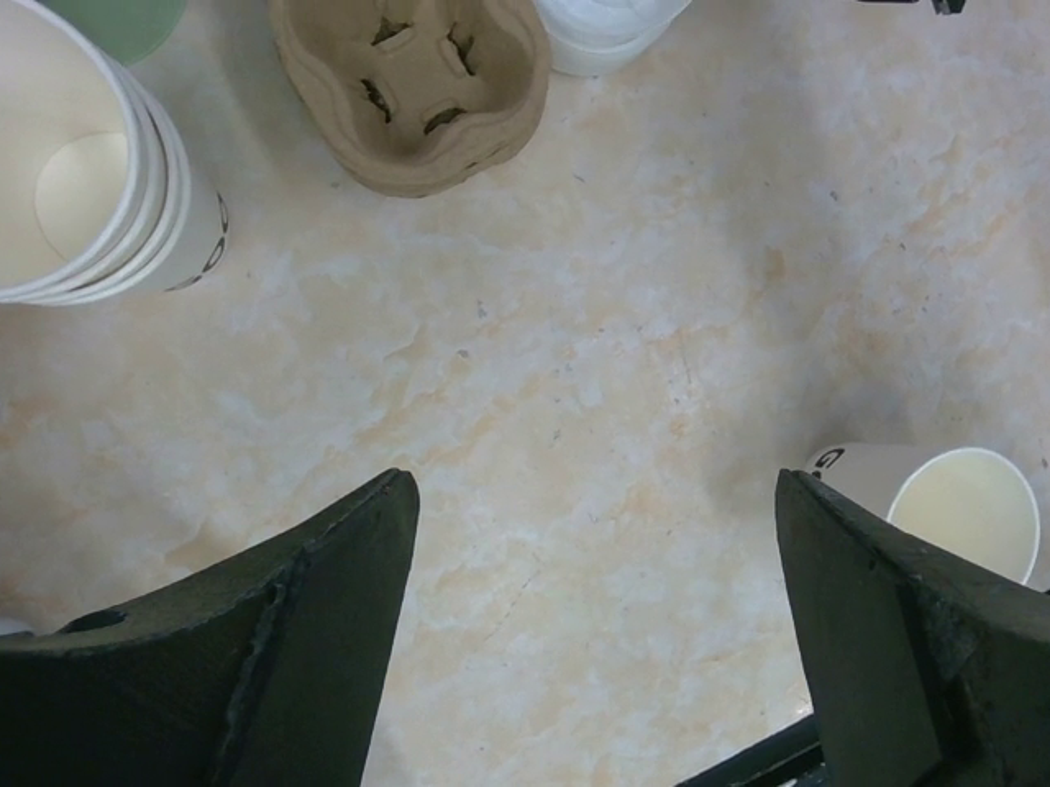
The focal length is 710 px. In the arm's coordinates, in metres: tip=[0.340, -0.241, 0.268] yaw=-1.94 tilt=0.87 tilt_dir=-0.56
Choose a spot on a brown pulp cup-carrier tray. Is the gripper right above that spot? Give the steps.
Brown pulp cup-carrier tray: pixel (412, 82)
Where the gripper would land: (494, 420)
Gap right in the image ≈ -0.043 m
Gap up in the image ≈ 0.164 m
Image right, in the arm's axes = (cos(yaw), sin(yaw)) = (cos(-1.94), sin(-1.94)) = (-0.361, -0.933)
Image up, in the arm's axes = (-sin(yaw), cos(yaw)) = (0.933, -0.361)
Move = gap right × image right + gap up × image up = -0.043 × (-0.361, -0.933) + 0.164 × (0.933, -0.361) = (0.169, -0.019) m
Goal = tip + move = (0.340, -0.241) + (0.169, -0.019) = (0.509, -0.260) m
Length of the move = √(0.169² + (-0.019)²) = 0.170 m
Lined up (within 0.02 m)? 0.170 ≥ 0.02, so no
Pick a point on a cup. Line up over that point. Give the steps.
Cup: pixel (962, 509)
Where the gripper would land: (494, 420)
Gap right in the image ≈ 0.245 m
Gap up in the image ≈ -0.048 m
Image right, in the arm's axes = (cos(yaw), sin(yaw)) = (cos(-1.94), sin(-1.94)) = (-0.361, -0.933)
Image up, in the arm's axes = (-sin(yaw), cos(yaw)) = (0.933, -0.361)
Move = gap right × image right + gap up × image up = 0.245 × (-0.361, -0.933) + (-0.048) × (0.933, -0.361) = (-0.133, -0.211) m
Goal = tip + move = (0.340, -0.241) + (-0.133, -0.211) = (0.207, -0.452) m
Length of the move = √((-0.133)² + (-0.211)²) = 0.249 m
Lined up already (within 0.02 m)? 0.249 ≥ 0.02, so no
